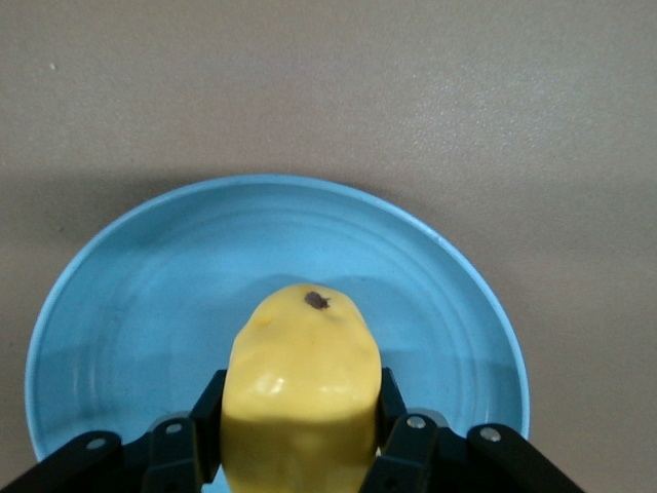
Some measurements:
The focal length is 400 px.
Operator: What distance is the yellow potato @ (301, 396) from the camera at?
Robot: It's roughly 11.5 centimeters from the lens.
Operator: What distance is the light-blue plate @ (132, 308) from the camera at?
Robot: It's roughly 16.5 centimeters from the lens.
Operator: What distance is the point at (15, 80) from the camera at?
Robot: It's roughly 15.8 centimeters from the lens.
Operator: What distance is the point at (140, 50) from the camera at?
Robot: It's roughly 15.4 centimeters from the lens.
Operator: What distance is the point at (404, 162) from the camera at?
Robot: It's roughly 15.9 centimeters from the lens.
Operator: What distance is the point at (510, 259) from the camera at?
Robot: It's roughly 16.5 centimeters from the lens.
